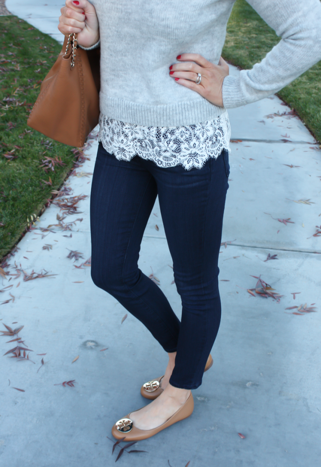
Prompt: The dark wash skinny jeans or the tan leather ballet flat near (140, 435), which one's closer?
Options: the tan leather ballet flat | the dark wash skinny jeans
Response: the dark wash skinny jeans

Prompt: From the camera's point of view, which is nearer: the surface at (18, 395) or the surface at (90, 95)?
Options: the surface at (90, 95) | the surface at (18, 395)
Response: the surface at (90, 95)

Prompt: Compared with the surface at (94, 343), is the ribbed sweater cuff near (232, 92) farther from the camera?
Options: No | Yes
Response: No

Prompt: What's the camera depth reading for the tan leather tote bag?
Options: 1.45 m | 2.12 m
Response: 1.45 m

